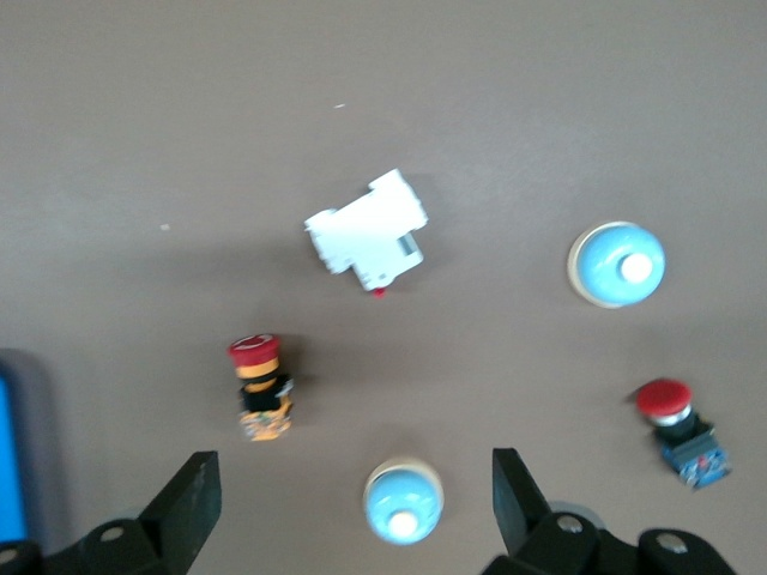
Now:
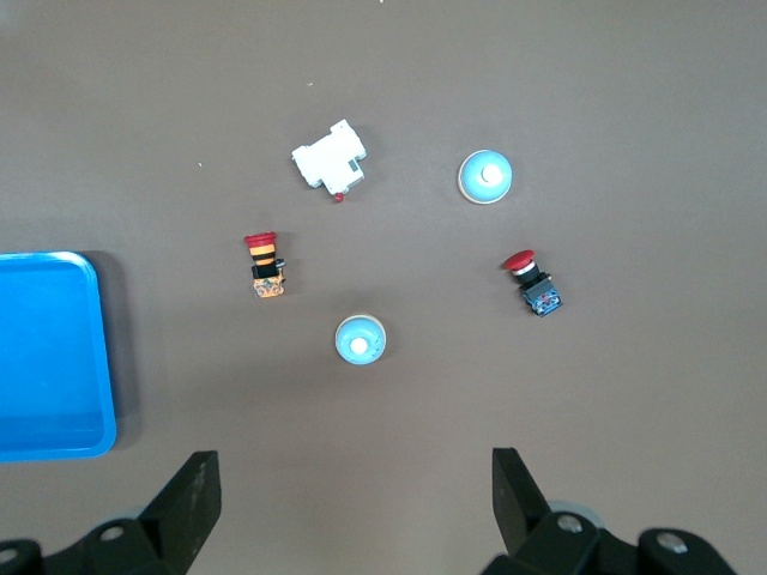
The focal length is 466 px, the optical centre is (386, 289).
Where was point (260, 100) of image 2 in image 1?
[260, 128]
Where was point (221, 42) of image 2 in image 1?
[199, 34]
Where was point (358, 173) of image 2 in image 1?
[414, 257]
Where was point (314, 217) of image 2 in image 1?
[339, 313]
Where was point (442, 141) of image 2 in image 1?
[549, 204]
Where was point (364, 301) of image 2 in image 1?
[412, 440]
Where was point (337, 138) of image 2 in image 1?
[381, 200]
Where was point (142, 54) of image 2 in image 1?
[74, 50]
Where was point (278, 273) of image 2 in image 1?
[280, 405]
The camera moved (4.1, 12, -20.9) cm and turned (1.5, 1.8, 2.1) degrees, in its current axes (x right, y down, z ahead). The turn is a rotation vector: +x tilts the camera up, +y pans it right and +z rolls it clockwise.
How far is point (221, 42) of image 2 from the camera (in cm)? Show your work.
In image 1: (199, 34)
Lens distortion: small
With the camera's turn undone = (199, 34) rotated by (-1.5, -1.8, -2.1) degrees = (175, 54)
Disparity in x = 175 - 221 = -46 px
Pixels from centre = 175 - 386 = -211 px
Depth = (focal length * move right - pixels from centre * move ahead) / disparity = (466 * 4.1 - (-211) * (-20.9)) / (-46) = (1910.6 - 4409.9) / (-46) = -2499.3 / (-46) = 54.3 cm
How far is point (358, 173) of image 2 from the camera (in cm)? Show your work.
In image 1: (414, 257)
Lens distortion: small
With the camera's turn undone = (414, 257) rotated by (-1.5, -1.8, -2.1) degrees = (398, 269)
Disparity in y = 269 - 173 = 96 px
Pixels from centre = 269 - 289 = -20 px
Depth = (focal length * move down - pixels from centre * move ahead) / disparity = (466 * 12 - (-20) * (-20.9)) / 96 = (5592 - 418) / 96 = 5174 / 96 = 53.9 cm
